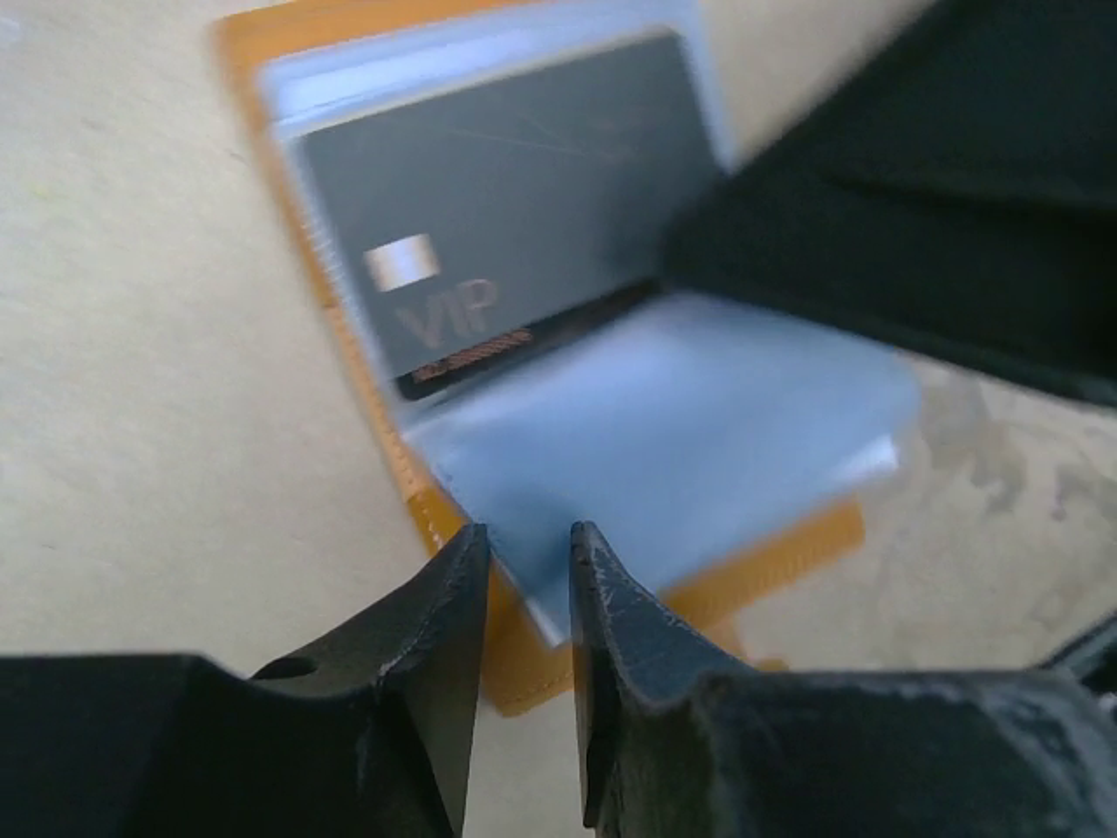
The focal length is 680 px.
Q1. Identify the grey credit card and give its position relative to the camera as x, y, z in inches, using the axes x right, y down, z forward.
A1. (-0.6, -1.8, 5.5)

